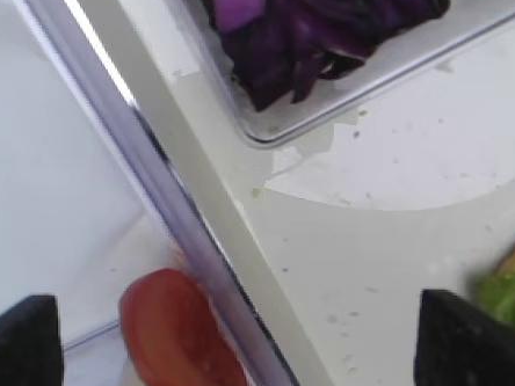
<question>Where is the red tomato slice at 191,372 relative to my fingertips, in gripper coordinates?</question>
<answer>1.5cm left, then 5.0cm down, then 5.1cm forward</answer>
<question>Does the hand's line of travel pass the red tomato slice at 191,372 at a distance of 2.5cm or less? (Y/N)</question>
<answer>N</answer>
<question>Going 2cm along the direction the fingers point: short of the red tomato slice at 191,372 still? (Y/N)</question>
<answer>Y</answer>
